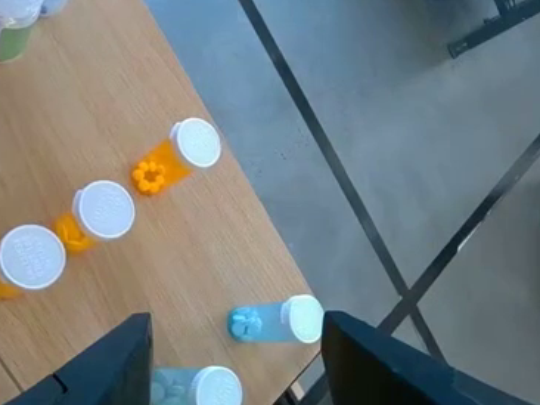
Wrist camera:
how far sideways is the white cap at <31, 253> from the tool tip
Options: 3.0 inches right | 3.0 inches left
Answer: 3.0 inches left
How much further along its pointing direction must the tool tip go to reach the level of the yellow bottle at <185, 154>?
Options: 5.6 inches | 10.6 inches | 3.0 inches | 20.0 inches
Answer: 5.6 inches
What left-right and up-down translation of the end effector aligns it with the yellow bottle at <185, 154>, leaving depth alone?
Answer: 0.7 inches left, 0.6 inches up.
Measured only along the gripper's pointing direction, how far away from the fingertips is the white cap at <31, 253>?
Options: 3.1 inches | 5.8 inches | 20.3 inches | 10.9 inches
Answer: 3.1 inches
